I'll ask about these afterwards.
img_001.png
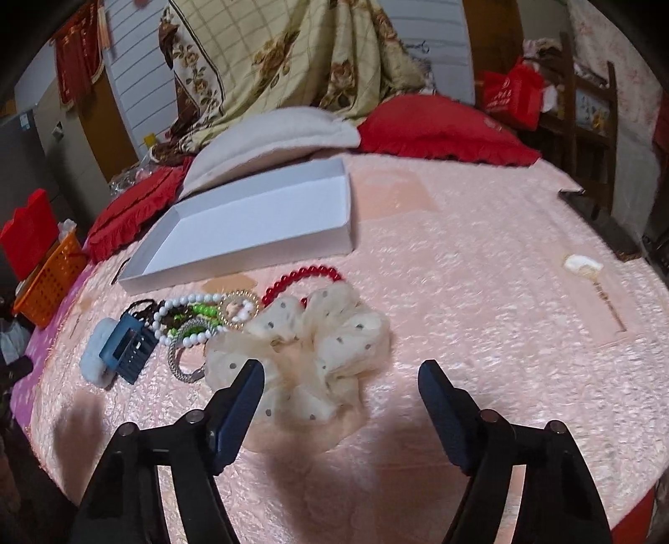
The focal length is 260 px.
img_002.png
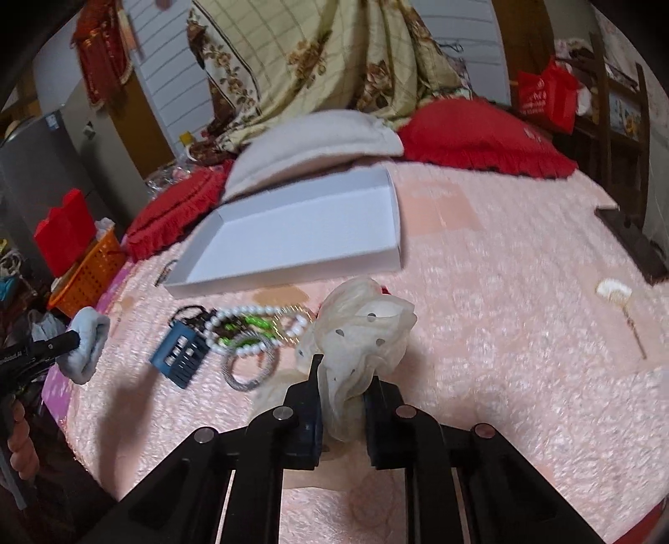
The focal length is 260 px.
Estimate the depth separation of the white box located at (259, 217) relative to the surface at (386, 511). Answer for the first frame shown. roughly 235 mm
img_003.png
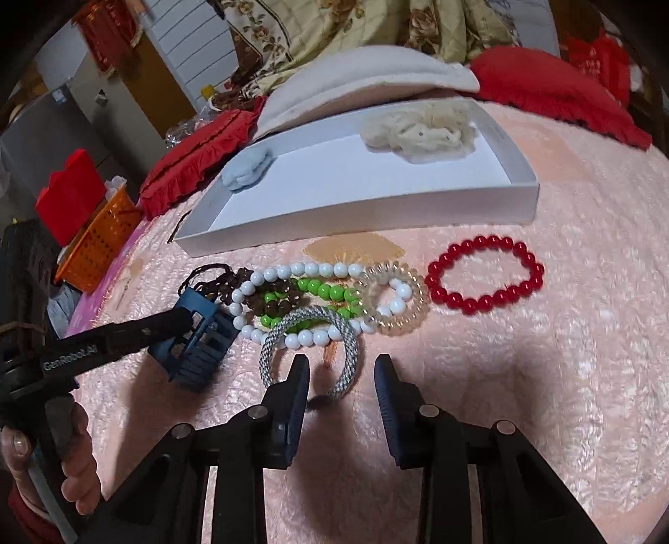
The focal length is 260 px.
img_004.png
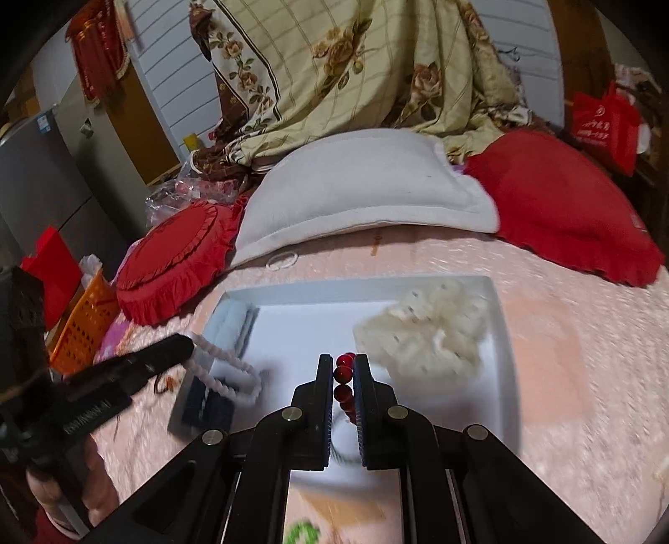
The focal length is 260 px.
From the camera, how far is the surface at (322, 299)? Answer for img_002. roughly 265 mm
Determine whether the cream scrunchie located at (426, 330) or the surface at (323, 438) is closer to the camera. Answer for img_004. the surface at (323, 438)
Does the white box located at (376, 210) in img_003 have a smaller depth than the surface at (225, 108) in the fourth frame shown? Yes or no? yes
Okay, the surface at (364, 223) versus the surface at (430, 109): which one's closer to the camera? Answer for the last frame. the surface at (364, 223)
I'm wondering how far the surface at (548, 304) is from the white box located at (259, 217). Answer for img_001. roughly 357 mm
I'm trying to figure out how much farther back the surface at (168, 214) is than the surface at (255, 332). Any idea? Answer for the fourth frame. roughly 416 mm
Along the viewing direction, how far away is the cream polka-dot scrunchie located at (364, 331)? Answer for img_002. roughly 100 mm
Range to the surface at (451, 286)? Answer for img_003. roughly 138 mm
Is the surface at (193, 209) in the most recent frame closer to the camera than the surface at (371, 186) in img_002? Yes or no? no
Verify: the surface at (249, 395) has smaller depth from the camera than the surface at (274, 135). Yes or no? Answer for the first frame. yes
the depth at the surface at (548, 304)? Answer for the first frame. roughly 166 mm
